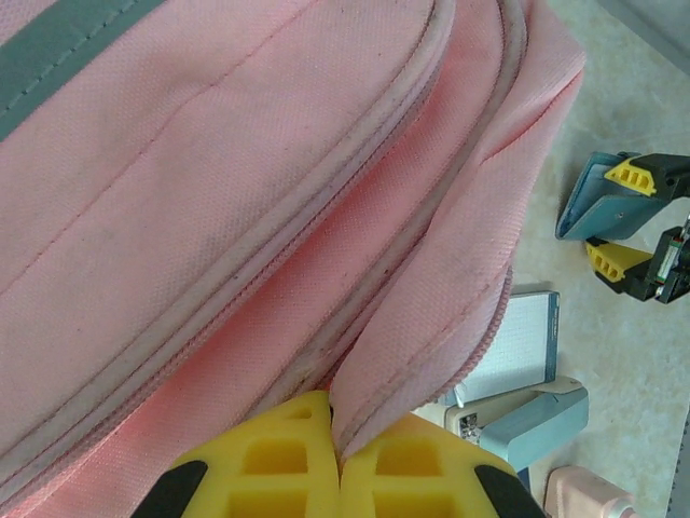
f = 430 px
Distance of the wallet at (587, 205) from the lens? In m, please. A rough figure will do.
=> 0.43 metres
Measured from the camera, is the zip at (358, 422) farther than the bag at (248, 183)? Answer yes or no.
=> No
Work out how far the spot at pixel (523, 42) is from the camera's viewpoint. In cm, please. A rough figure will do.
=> 10 centimetres
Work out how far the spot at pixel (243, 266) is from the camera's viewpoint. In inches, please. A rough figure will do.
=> 3 inches
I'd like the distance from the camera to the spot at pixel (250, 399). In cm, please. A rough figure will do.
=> 9 centimetres
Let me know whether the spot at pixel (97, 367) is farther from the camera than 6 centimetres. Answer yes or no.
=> Yes
